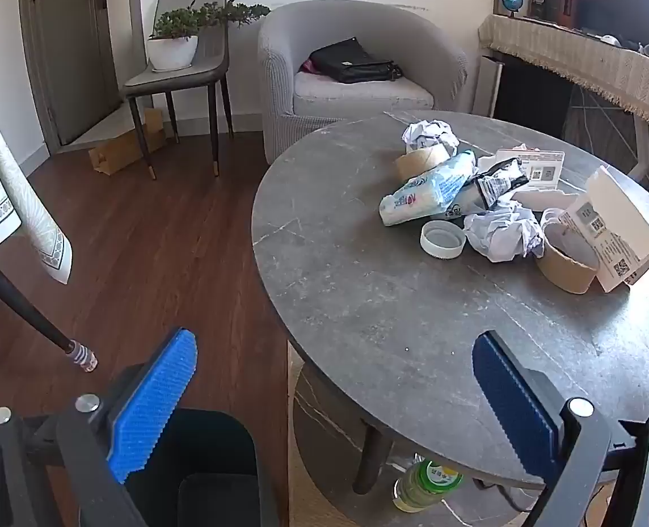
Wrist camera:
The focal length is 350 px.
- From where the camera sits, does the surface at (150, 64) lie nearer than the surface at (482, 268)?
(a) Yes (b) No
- b
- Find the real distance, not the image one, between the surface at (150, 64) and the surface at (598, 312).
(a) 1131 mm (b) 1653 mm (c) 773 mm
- b
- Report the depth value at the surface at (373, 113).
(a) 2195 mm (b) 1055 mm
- b
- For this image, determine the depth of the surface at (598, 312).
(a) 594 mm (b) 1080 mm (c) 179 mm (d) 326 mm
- c
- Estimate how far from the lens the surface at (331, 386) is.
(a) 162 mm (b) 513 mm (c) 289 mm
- a
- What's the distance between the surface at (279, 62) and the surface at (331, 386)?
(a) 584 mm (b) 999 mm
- b
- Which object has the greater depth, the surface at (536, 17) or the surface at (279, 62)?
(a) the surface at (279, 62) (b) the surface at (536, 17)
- b
